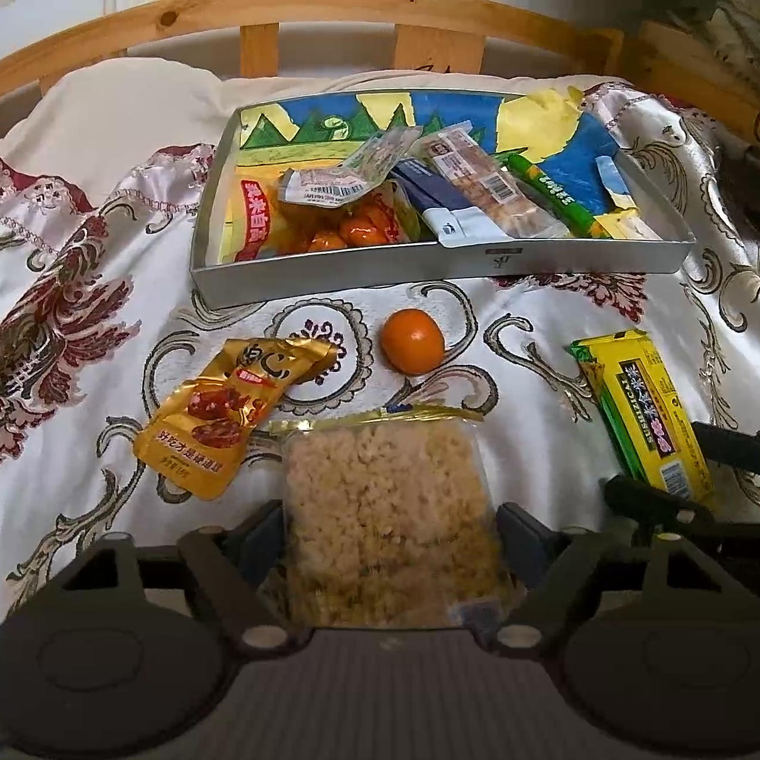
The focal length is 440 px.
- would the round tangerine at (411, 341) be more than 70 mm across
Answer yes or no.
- No
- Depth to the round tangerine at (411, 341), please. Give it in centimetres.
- Roughly 20.9 cm
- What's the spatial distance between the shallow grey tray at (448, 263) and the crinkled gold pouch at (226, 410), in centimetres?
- Roughly 15.1 cm
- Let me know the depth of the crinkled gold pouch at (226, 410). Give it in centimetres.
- Roughly 19.6 cm
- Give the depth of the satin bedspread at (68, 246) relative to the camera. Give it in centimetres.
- Roughly 21.5 cm
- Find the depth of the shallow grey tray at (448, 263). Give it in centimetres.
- Roughly 24.9 cm
